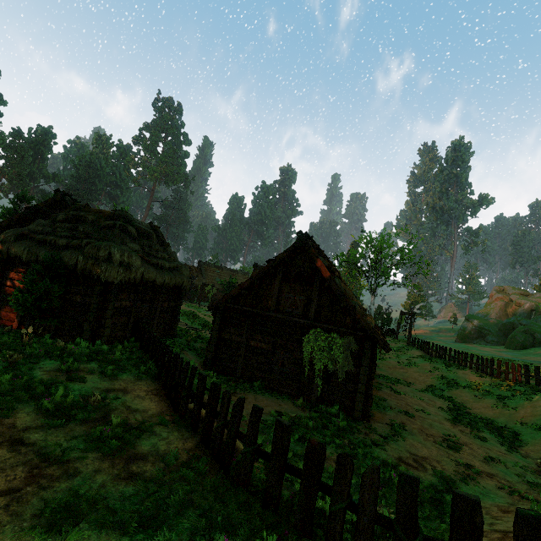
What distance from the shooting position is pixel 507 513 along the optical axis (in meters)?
6.54

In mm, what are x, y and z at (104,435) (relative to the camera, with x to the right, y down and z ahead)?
(-3039, 3024, 4949)

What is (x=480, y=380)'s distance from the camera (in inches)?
751

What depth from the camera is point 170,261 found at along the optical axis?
1595cm

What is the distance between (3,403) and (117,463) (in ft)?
10.1

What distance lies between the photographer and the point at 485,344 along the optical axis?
143ft

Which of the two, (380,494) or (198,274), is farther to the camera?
(198,274)

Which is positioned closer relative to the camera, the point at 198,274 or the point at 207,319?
the point at 207,319

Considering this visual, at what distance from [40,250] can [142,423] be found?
33.0ft

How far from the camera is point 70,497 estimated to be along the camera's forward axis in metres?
3.62

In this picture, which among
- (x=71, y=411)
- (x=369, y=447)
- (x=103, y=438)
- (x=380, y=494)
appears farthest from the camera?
(x=369, y=447)

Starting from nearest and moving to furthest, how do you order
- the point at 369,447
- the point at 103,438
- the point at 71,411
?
the point at 103,438, the point at 71,411, the point at 369,447

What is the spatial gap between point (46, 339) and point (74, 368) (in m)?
5.11

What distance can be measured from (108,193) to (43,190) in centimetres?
1448

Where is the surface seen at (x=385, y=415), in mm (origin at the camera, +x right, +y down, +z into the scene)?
(5445, 6842, 12766)

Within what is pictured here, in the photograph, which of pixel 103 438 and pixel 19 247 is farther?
pixel 19 247

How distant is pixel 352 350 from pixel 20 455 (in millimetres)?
11007

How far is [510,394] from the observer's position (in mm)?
16453

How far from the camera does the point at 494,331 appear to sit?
143 feet

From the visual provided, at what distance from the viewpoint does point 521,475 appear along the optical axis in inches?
370

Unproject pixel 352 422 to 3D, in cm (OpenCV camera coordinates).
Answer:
(343, 632, 1127)

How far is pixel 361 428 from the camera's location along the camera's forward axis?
35.6 feet

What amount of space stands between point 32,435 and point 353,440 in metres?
9.05
